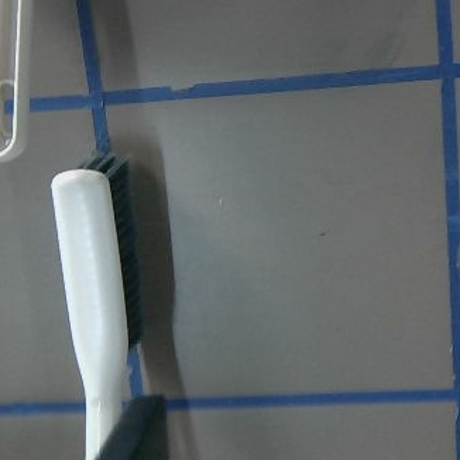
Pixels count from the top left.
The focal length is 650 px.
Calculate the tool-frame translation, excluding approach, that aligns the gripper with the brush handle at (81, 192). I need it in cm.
Move 16.2 centimetres left and 1.9 centimetres up.
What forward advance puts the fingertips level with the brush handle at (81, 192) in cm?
About 26.0 centimetres along the axis.
